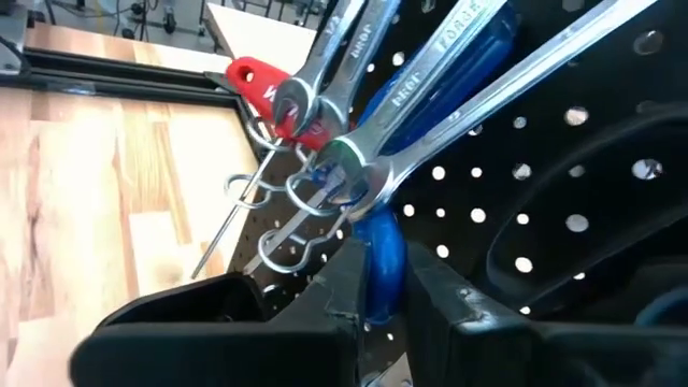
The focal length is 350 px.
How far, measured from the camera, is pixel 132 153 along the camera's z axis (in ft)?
1.57

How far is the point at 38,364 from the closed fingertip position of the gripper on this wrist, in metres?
0.33

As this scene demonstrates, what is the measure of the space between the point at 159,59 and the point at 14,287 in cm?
49.8

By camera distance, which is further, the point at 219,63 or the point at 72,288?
the point at 219,63

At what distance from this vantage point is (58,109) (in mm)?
473

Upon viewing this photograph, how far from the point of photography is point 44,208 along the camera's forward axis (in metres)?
0.37

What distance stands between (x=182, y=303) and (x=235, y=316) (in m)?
0.04

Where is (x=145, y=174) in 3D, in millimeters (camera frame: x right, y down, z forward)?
(-269, -28, 462)

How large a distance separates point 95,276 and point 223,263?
0.13 meters

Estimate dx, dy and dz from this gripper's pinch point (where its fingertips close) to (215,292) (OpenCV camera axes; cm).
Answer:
(-11.8, 6.1, 17.3)

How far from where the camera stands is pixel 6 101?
443mm

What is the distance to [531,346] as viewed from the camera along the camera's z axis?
3.8 cm

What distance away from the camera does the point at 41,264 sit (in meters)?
0.33

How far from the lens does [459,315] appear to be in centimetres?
6.1

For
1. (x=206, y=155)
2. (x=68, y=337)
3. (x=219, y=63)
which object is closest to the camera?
(x=68, y=337)

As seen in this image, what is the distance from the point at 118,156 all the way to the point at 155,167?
0.150ft

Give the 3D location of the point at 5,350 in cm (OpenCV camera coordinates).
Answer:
(-27.3, 12.5, 27.7)

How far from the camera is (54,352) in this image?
11.41 inches

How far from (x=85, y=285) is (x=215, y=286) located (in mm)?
158

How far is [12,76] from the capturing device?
17.80 inches

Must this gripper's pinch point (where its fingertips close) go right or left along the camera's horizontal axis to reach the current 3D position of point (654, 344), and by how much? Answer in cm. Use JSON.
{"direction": "right", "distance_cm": 2.0}

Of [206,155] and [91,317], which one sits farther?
[206,155]

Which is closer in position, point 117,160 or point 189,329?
point 189,329

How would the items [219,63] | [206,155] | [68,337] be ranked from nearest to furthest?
1. [68,337]
2. [206,155]
3. [219,63]

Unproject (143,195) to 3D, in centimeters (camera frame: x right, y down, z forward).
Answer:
(-25.8, -0.1, 43.8)

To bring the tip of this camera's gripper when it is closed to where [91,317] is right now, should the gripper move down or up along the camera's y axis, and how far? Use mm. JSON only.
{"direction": "down", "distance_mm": 95}

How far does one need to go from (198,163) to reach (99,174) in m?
0.13
